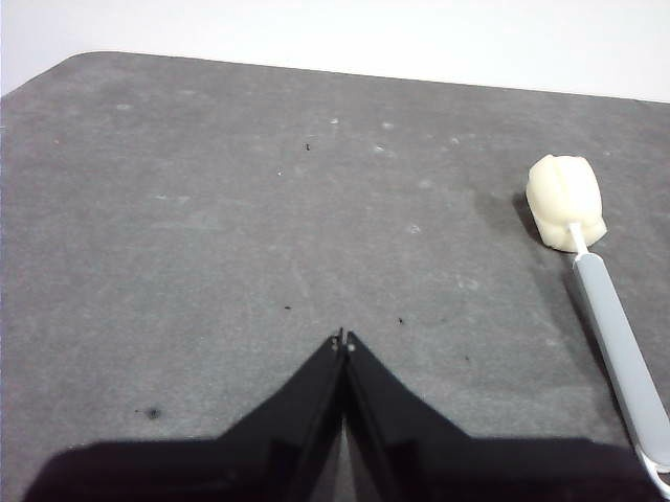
Using depth, how far is the spot at pixel (365, 151) from the spot at pixel (283, 457)? Give it in centimetres. Number only. 45.6
More than 9 centimetres between the camera and the spot at pixel (283, 457)? Return a boolean. false
How far back from the lens is the spot at pixel (365, 151)? Give it in centimetres. Number only. 49.8
Of the two, the spot at pixel (352, 344) and the spot at pixel (533, 49), which is closest to the camera? spot at pixel (352, 344)
